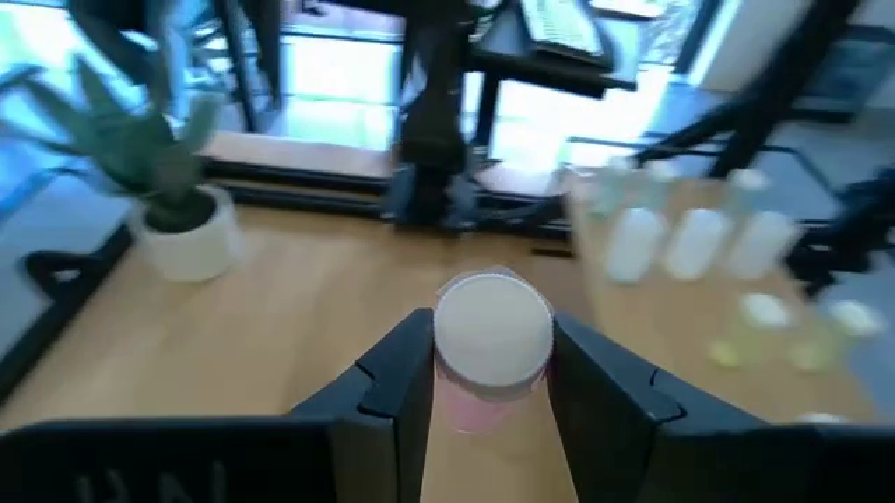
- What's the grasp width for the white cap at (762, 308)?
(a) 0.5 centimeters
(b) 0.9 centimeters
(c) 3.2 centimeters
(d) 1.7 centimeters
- (c) 3.2 centimeters
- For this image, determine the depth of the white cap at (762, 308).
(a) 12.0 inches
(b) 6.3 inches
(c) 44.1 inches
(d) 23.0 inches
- (a) 12.0 inches
